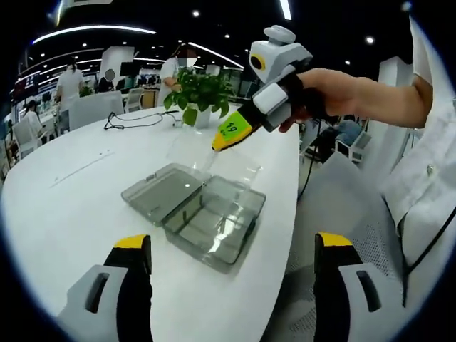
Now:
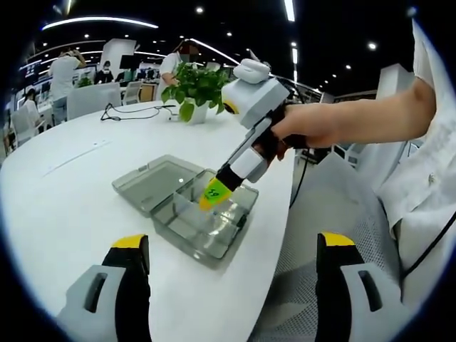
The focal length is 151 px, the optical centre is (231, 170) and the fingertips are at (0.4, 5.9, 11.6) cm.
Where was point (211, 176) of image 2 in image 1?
[219, 182]
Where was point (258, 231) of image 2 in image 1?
[267, 234]
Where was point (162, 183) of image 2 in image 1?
[171, 191]
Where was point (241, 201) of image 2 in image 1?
[250, 205]
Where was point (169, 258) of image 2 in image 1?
[181, 265]
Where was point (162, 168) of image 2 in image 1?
[169, 176]
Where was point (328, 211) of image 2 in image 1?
[334, 212]
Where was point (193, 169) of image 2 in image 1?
[200, 177]
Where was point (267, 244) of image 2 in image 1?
[276, 247]
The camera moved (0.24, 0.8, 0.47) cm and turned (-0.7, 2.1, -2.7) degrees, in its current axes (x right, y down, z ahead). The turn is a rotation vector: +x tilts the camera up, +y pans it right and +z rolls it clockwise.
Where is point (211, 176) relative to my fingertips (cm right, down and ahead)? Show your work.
Same point in image 1: (219, 182)
Lens distortion: small
With the camera's turn undone = (219, 182) rotated by (0.7, -2.1, 2.7) degrees = (213, 179)
Shift in y = 179 - 176 = 3 px, too small to triangulate
Depth ~ 30.4 cm
Right of the camera = (x - centre x) * depth / focal length = (211 - 231) * 30.4 / 151 = -4.0 cm
Down from the camera = (y - centre y) * depth / focal length = (176 - 170) * 30.4 / 151 = 1.2 cm
From the fingertips = (right, down, depth) - fingertips = (-4.0, 1.2, 30.4) - (0.4, 5.9, 11.6) = (-4.4, -4.7, 18.8) cm
Would the fingertips close on that exact spot? no
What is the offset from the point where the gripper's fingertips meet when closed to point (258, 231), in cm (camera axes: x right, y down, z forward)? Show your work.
Same point in image 1: (267, 234)
Lens distortion: small
With the camera's turn undone = (267, 234) rotated by (0.7, -2.1, 2.7) degrees = (258, 233)
Shift in y = 233 - 231 = 2 px, too small to triangulate
Depth ~ 25.3 cm
Right of the camera ~ 5.0 cm
Down from the camera ~ 11.0 cm
From the fingertips = (right, down, depth) - fingertips = (5.0, 11.0, 25.3) - (0.4, 5.9, 11.6) = (4.6, 5.1, 13.7) cm
Would the fingertips close on that exact spot? no
